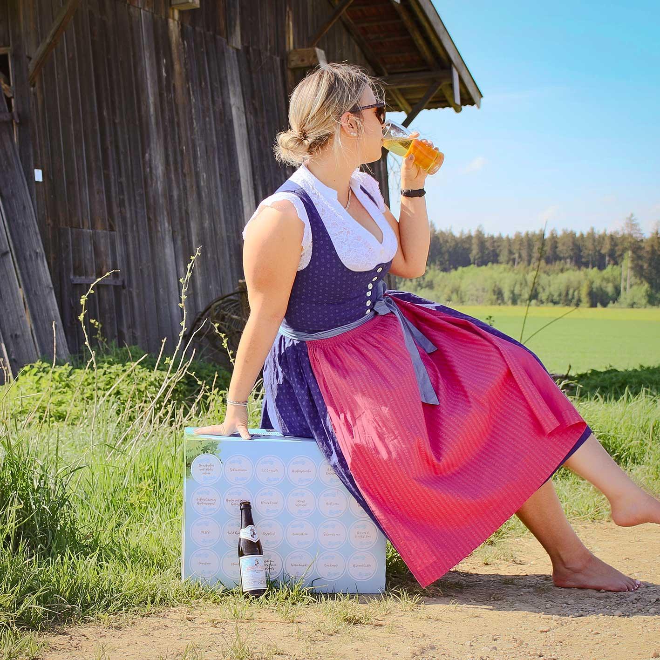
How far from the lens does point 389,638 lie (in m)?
2.13

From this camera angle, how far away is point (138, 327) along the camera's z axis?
22.7ft

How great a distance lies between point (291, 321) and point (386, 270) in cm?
38

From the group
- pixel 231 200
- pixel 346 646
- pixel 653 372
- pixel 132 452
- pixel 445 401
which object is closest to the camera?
pixel 346 646

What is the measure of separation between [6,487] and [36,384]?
2.32 metres

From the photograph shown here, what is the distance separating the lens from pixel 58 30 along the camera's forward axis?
573 centimetres

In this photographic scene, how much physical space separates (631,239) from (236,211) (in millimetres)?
6157

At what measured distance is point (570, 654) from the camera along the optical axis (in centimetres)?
202

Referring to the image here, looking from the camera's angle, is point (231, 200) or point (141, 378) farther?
point (231, 200)

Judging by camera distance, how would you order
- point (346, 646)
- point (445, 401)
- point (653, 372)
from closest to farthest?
1. point (346, 646)
2. point (445, 401)
3. point (653, 372)

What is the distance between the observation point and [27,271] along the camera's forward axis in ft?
18.5

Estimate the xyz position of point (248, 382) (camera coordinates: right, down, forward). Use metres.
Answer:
(-0.25, 0.16, 2.45)

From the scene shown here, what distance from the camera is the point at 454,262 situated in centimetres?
1325

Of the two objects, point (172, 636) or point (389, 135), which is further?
point (389, 135)

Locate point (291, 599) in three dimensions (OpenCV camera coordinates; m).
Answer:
(-0.11, 0.80, 2.37)

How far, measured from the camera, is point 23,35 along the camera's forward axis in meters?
5.77

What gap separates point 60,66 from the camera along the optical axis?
20.1 ft

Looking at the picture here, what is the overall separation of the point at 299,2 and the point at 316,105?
7.44 m

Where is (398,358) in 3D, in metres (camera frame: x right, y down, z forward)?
(0.21, 0.09, 2.48)

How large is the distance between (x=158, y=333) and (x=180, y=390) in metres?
1.90

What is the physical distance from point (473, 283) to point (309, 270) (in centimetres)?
1069

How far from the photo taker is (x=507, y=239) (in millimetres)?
13344

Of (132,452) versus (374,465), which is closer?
(374,465)
